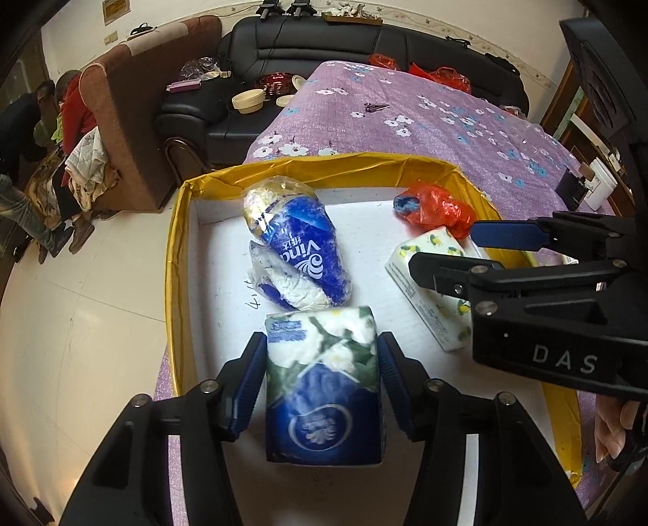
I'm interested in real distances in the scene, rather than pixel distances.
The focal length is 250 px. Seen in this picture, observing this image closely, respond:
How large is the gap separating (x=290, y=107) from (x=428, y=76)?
956mm

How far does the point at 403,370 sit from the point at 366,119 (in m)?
0.32

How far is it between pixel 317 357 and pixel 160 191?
1360 millimetres

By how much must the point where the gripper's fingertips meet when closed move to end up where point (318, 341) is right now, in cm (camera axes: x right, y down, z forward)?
(-0.2, -0.4, -2.5)

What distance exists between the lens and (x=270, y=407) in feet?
0.32

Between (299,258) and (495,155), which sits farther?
(495,155)

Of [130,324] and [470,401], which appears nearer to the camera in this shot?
[470,401]

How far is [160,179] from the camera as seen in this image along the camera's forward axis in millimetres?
1018

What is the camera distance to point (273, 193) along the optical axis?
0.14 m

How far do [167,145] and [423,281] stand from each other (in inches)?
50.80

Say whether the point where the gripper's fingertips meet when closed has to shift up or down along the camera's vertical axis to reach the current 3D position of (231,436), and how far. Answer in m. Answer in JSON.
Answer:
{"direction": "down", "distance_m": 0.018}

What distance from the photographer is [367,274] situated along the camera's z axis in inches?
6.48

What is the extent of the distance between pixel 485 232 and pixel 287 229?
12.7cm

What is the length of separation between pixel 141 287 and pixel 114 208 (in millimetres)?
613

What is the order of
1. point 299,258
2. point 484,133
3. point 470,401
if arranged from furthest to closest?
point 484,133 → point 299,258 → point 470,401

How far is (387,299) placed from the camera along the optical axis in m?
0.16

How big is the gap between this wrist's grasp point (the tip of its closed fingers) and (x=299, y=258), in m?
0.04

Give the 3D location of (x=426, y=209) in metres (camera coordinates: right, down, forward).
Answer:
(0.075, -0.045, 0.165)

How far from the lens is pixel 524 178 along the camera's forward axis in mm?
275

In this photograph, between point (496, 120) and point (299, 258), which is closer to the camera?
point (299, 258)

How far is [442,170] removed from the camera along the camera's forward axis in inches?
7.42

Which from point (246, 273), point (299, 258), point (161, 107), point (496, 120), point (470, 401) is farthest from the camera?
point (161, 107)

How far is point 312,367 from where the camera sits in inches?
3.95

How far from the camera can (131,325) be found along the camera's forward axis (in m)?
0.85

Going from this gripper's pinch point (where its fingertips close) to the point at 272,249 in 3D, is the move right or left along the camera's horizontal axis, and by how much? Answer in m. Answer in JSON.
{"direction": "left", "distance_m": 0.027}

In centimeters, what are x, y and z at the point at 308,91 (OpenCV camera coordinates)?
(-2.3, -28.7, 31.8)

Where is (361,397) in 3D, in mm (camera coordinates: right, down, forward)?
(16, 53, 94)
